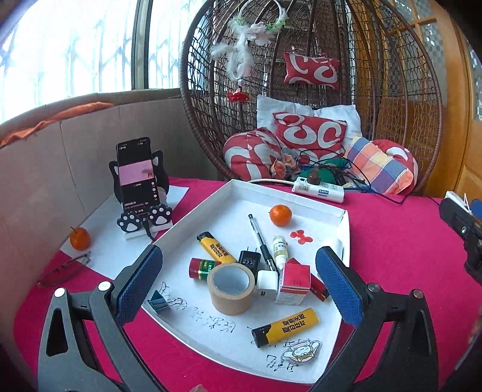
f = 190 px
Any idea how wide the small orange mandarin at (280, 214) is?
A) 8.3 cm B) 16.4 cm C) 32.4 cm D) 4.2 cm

D

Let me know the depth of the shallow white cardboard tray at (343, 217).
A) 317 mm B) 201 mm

A

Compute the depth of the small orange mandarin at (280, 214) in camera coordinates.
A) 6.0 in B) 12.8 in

B

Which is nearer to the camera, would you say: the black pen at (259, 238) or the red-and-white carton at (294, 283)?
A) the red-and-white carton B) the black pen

A

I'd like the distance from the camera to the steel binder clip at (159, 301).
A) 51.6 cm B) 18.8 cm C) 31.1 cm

B

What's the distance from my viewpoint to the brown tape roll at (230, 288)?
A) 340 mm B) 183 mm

B

